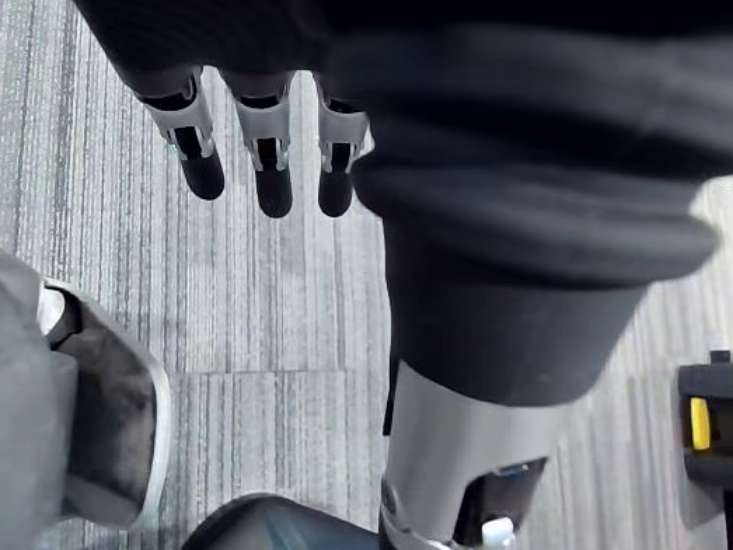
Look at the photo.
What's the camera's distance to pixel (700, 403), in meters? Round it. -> approximately 1.05 m
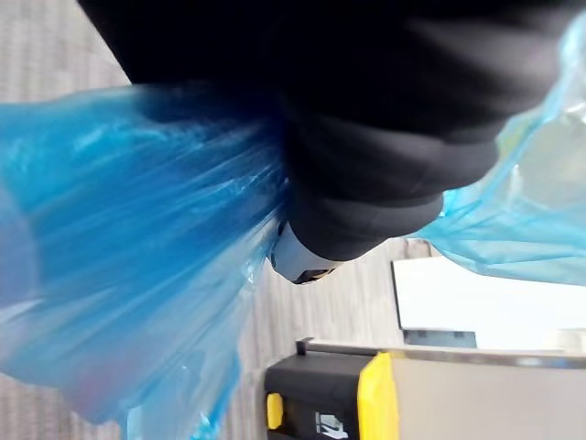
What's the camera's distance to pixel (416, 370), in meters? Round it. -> approximately 1.09 m
